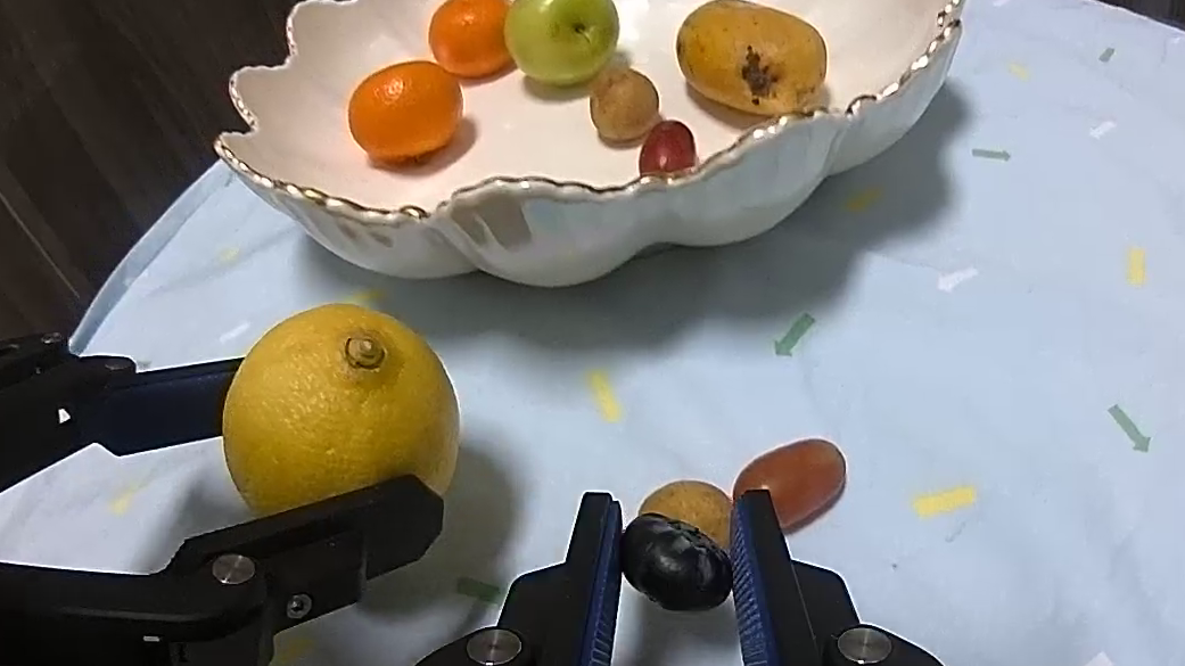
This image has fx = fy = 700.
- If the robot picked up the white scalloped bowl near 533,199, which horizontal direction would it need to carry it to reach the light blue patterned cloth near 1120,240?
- Right.
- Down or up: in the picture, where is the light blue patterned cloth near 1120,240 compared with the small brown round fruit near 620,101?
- Down.
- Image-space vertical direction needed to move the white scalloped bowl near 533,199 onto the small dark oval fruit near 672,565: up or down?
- Down.
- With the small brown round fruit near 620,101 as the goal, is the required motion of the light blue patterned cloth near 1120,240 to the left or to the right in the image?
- Left.
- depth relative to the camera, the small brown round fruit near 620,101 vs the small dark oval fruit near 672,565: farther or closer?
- Farther.
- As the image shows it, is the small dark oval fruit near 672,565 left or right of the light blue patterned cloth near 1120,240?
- Left.
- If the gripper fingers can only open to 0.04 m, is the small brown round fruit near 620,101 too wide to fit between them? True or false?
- False.
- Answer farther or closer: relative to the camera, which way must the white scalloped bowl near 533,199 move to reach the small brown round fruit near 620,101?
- Farther.
